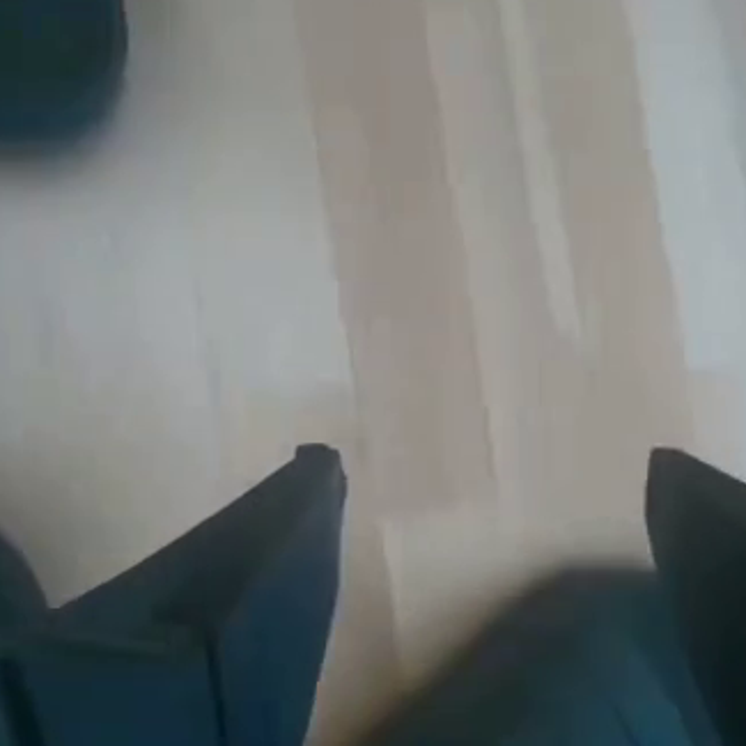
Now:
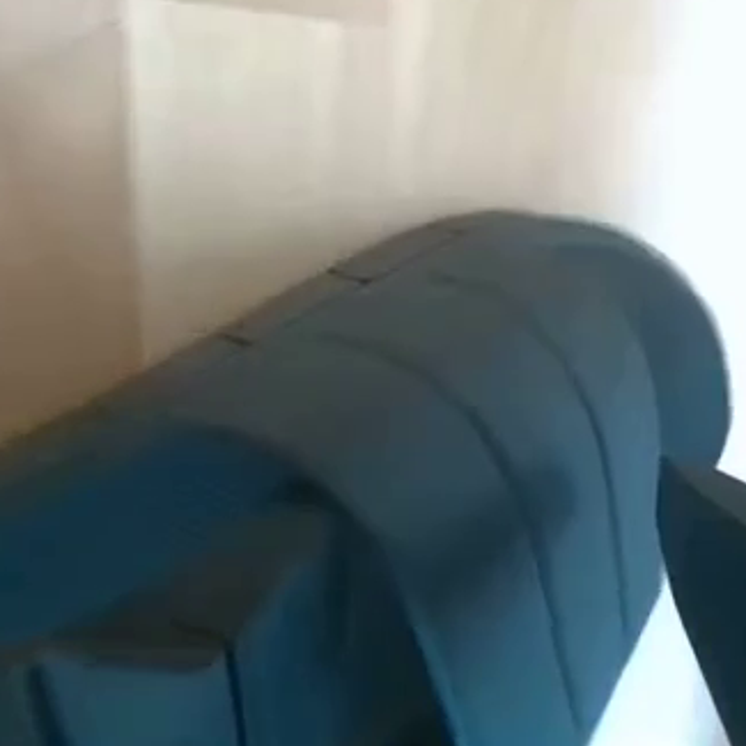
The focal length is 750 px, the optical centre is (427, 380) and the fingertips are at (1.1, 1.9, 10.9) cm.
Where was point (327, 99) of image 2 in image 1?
[470, 536]
